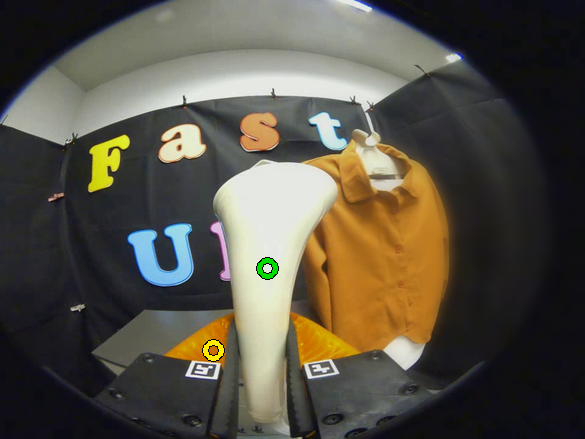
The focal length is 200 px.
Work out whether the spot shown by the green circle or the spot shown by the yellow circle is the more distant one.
the spot shown by the green circle
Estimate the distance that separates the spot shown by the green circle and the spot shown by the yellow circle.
6.3 cm
